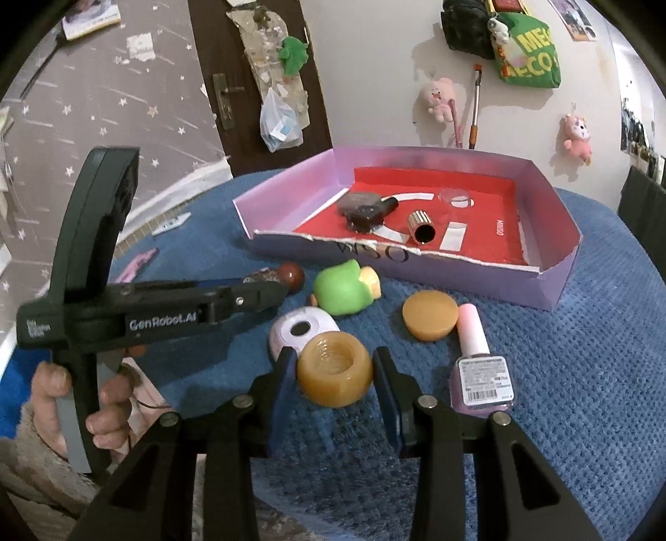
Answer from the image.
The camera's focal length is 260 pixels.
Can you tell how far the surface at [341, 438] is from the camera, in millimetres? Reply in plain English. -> The range from the camera to the surface at [341, 438] is 123 millimetres.
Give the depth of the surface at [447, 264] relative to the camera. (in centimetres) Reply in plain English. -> The surface at [447, 264] sits 16.7 centimetres from the camera.
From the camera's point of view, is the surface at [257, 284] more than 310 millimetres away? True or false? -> False
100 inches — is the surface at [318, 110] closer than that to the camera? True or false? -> True
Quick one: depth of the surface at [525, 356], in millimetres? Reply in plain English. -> The distance from the camera to the surface at [525, 356] is 129 millimetres.
